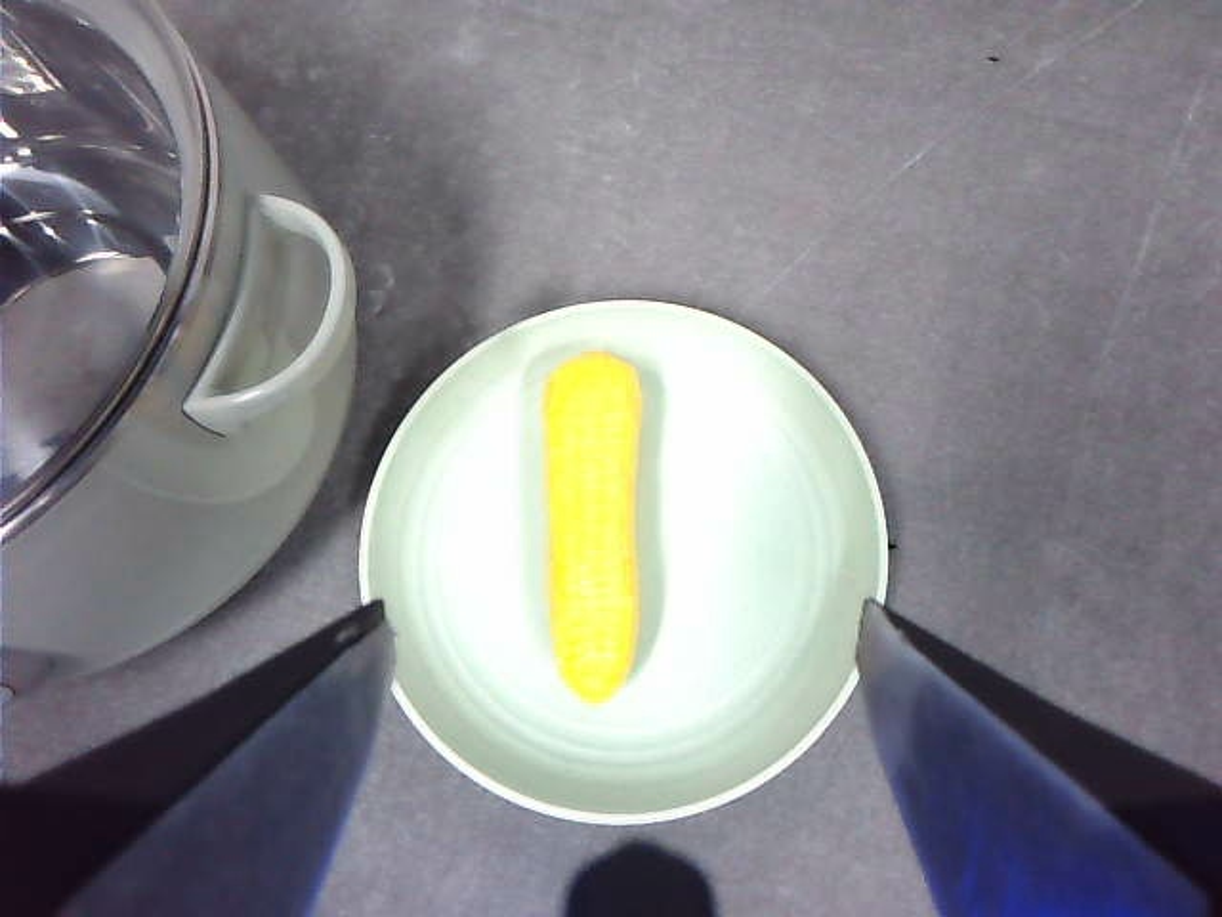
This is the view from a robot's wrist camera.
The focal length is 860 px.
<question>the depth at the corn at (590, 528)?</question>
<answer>31.6 centimetres</answer>
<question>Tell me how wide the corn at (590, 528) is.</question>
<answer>3.4 centimetres</answer>
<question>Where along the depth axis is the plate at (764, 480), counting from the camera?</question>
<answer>35.3 centimetres</answer>
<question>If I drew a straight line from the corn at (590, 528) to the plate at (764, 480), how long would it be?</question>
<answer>8.1 centimetres</answer>
